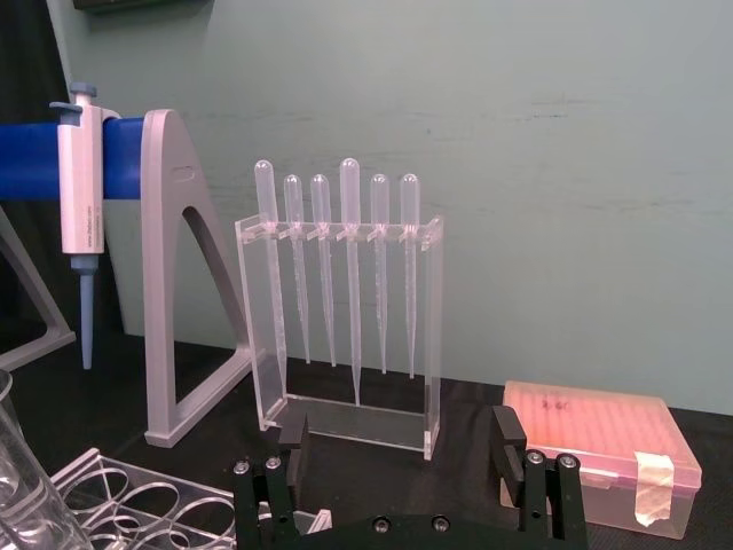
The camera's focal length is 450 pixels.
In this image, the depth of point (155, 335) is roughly 14.8 inches.
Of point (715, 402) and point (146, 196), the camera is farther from point (715, 402).
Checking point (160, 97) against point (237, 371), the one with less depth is point (237, 371).
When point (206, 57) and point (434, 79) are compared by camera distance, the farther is point (206, 57).
